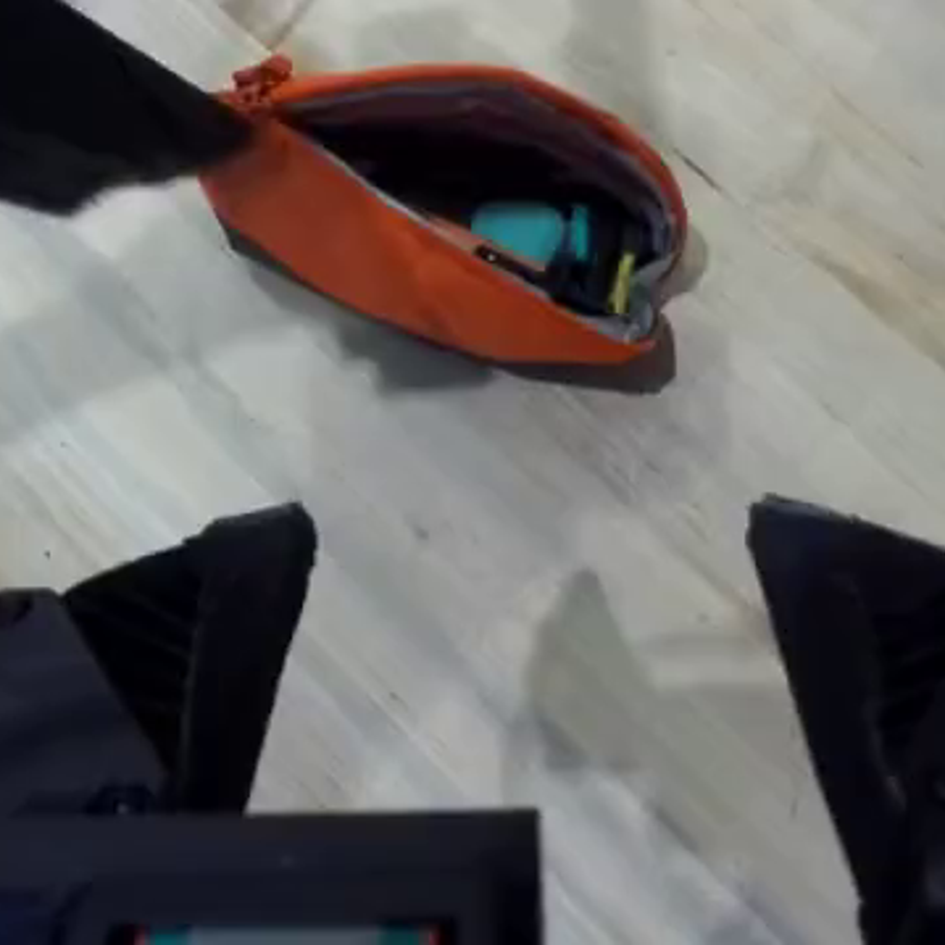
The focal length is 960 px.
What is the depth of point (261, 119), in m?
0.384
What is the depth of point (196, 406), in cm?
48.1
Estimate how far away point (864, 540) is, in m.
0.160
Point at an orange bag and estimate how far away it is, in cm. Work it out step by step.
Position in the image: (404, 143)
Edge pixels: (412, 331), (481, 66)
Span in the image = √((481 - 412)² + (331 - 66)²) = 274 px
Real span ≈ 11.0 cm
Depth = focal length · real span / span in the image = 960 · 11.0 / 274 = 38.5 cm
